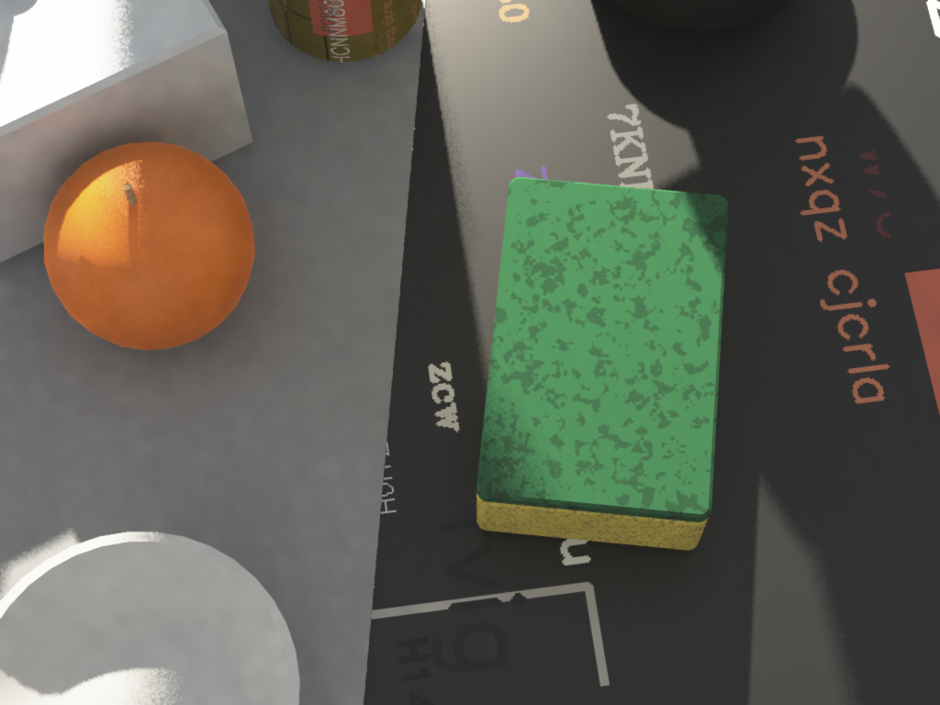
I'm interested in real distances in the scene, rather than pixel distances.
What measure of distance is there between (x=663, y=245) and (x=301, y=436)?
0.128 meters

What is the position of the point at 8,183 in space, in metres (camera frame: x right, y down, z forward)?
(-0.141, -0.052, 0.560)

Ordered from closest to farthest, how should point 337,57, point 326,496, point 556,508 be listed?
point 556,508 < point 326,496 < point 337,57

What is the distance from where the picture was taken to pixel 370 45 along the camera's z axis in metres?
0.615

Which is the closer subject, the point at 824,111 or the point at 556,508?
the point at 556,508

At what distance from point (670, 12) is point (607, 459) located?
0.172 m

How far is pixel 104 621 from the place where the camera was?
0.548 meters

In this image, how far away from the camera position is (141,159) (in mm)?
550

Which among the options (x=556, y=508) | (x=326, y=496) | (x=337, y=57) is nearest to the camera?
(x=556, y=508)

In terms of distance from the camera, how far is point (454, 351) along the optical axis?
1.928 ft

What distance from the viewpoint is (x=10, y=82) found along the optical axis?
54.2cm

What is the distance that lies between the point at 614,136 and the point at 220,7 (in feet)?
0.474

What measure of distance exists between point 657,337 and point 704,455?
0.130 ft

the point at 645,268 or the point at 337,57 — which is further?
the point at 337,57

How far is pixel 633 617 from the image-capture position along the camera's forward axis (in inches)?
21.84

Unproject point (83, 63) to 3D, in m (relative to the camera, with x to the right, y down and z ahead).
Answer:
(-0.115, -0.086, 0.544)

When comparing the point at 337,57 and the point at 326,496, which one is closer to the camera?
the point at 326,496

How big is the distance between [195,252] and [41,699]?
0.139 m

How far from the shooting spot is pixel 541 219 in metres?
0.565

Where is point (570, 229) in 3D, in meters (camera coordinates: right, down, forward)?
(0.031, -0.038, 0.564)

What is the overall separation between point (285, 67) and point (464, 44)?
0.204 feet

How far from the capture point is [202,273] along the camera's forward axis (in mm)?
545

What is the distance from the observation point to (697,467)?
53.4 cm
